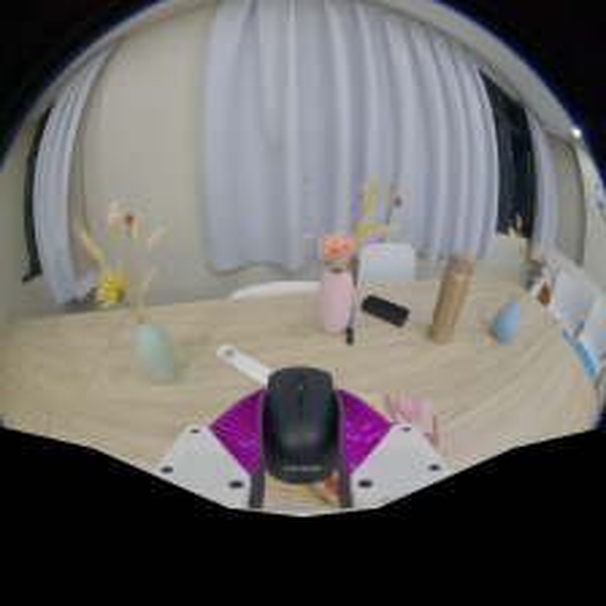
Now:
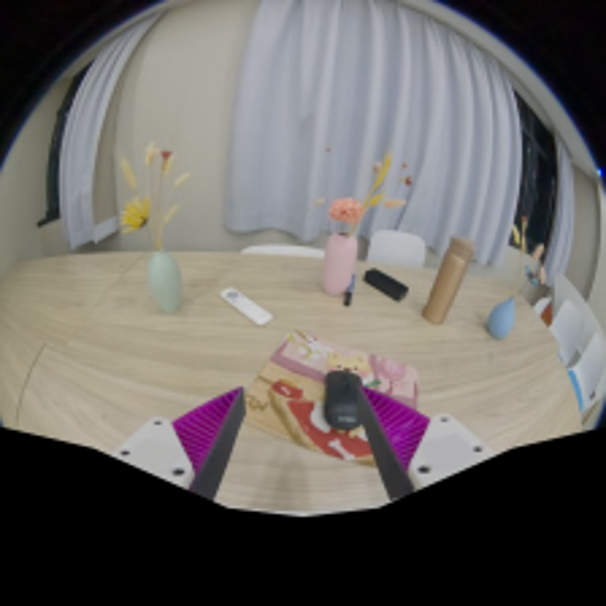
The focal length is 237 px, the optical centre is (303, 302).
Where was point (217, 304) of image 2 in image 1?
[215, 365]
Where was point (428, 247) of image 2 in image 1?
[417, 253]
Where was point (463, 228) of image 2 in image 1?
[450, 227]
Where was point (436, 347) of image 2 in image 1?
[448, 370]
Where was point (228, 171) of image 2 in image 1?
[203, 210]
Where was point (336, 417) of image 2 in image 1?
hidden
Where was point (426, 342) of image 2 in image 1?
[436, 367]
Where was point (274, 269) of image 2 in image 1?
[267, 313]
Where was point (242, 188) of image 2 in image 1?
[219, 225]
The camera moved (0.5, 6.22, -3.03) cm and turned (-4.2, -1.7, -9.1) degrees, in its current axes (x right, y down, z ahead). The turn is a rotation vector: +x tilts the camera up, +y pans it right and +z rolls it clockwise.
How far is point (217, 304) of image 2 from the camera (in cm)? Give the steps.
Match in image 1: (215, 365)
Lens distortion: too large to triangulate
Depth ≈ 49.2 cm
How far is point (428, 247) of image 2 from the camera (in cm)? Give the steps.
Match in image 1: (417, 253)
Lens distortion: too large to triangulate
Depth ≈ 121.1 cm
